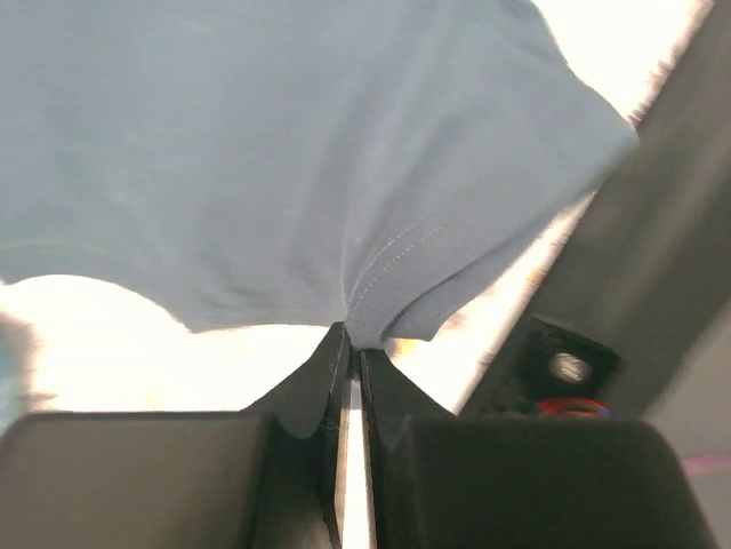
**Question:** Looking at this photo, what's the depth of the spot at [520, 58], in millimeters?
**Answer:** Approximately 236 millimeters.

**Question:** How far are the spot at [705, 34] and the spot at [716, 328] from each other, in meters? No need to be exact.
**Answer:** Approximately 0.19 meters.

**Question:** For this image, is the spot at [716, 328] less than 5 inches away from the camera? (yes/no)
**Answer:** No.

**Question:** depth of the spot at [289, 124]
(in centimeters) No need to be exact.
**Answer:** Approximately 28 centimeters.

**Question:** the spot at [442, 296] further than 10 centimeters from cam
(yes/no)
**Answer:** Yes.

